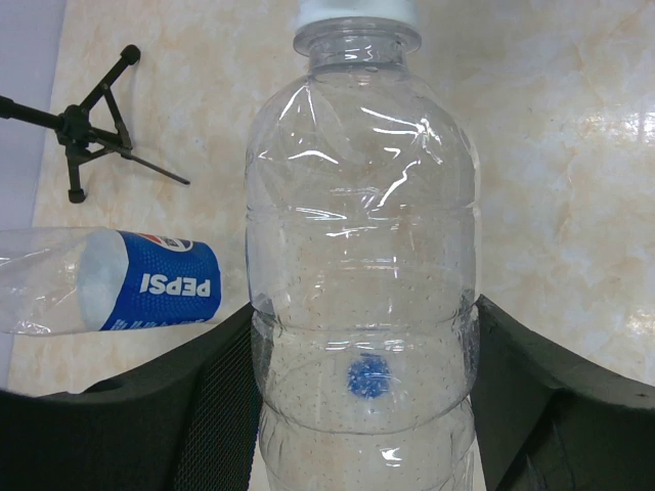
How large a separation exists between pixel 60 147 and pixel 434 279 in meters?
0.634

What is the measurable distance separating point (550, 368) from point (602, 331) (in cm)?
20.8

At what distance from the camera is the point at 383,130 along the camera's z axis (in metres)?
0.092

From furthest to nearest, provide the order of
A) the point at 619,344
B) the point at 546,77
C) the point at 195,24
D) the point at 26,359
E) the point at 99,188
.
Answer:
the point at 26,359, the point at 99,188, the point at 195,24, the point at 546,77, the point at 619,344

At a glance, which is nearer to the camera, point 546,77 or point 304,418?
point 304,418

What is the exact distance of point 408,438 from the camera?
0.325ft

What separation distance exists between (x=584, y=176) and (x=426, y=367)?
22.5 cm

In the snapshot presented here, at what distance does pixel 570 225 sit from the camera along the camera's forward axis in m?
0.264

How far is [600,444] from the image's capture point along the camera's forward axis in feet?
0.195

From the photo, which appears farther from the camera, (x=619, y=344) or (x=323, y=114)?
(x=619, y=344)

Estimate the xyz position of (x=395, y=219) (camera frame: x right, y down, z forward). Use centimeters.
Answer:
(1.5, -0.5, 9.3)

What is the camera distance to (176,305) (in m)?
0.302

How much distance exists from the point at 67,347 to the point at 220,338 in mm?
538

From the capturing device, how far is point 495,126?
0.294 m

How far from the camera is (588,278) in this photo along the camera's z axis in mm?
256

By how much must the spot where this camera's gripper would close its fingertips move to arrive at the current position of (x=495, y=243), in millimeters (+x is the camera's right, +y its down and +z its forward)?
(99, -20, 139)

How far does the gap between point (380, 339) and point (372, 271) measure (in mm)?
15

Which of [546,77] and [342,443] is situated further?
[546,77]

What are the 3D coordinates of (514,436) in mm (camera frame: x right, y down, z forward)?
(41, 42, 94)

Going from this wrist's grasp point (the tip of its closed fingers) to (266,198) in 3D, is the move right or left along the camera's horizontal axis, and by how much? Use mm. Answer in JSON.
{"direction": "left", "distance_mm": 28}

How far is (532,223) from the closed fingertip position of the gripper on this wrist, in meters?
0.178

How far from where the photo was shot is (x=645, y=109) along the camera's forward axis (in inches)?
9.68

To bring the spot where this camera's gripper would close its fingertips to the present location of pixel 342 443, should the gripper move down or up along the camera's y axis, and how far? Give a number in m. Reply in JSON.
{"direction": "down", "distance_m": 0.025}

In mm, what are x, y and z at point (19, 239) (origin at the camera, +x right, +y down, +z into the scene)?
(-155, -3, 237)

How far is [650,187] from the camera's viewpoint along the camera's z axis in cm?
24.1

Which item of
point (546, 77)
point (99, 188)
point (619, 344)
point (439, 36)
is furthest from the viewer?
point (99, 188)
